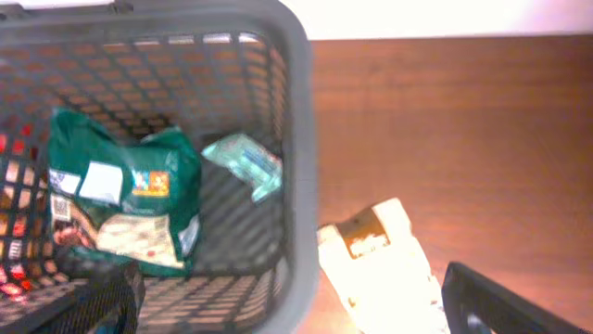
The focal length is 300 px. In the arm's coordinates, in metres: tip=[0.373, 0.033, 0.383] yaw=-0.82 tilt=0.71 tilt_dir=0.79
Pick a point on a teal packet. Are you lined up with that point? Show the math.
Teal packet: at (235, 152)
Going straight down, the gripper lands at: (300, 263)
Error right in the picture ≈ -0.105 m
Error up in the picture ≈ 0.156 m
Picture right, in the arm's axes = (cos(yaw), sin(yaw)) = (cos(-0.82), sin(-0.82)) = (0.682, -0.731)
Picture up, in the arm's axes = (-sin(yaw), cos(yaw)) = (0.731, 0.682)
Move = error right * picture right + error up * picture up = -0.105 * (0.682, -0.731) + 0.156 * (0.731, 0.682) = (0.042, 0.183) m
New position = tip + move = (0.373, 0.033) + (0.042, 0.183) = (0.415, 0.216) m
Distance to move = sqrt(0.042^2 + 0.183^2) = 0.188 m
Lined up (within 0.02 m)? 0.188 >= 0.02, so no
